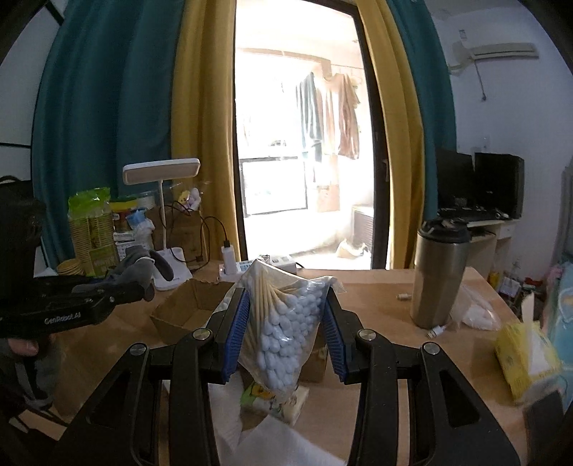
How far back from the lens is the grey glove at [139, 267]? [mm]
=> 190 millimetres.
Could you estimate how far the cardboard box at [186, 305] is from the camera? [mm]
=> 352 millimetres.
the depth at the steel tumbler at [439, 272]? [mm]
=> 245 millimetres.
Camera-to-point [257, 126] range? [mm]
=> 1598 millimetres.
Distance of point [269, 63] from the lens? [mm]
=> 1406 millimetres.
